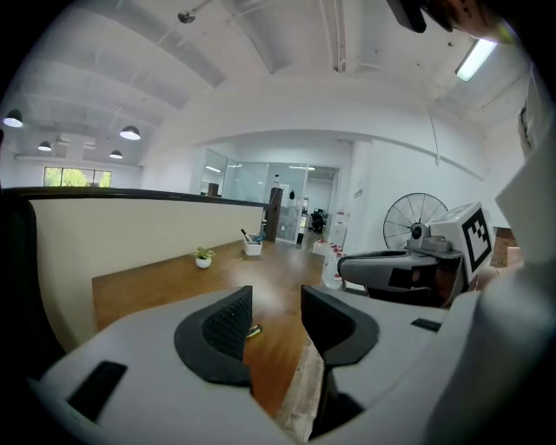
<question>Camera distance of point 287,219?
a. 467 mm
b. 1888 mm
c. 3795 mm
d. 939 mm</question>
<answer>c. 3795 mm</answer>
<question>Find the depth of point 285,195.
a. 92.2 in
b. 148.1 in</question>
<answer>b. 148.1 in</answer>
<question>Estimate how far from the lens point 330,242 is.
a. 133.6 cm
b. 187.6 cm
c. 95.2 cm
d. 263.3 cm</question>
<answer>d. 263.3 cm</answer>
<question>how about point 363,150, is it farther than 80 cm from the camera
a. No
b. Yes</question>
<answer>b. Yes</answer>
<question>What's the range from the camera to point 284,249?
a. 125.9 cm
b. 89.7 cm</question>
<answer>b. 89.7 cm</answer>
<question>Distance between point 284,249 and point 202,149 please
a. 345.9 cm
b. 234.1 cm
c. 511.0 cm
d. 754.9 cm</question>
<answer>a. 345.9 cm</answer>
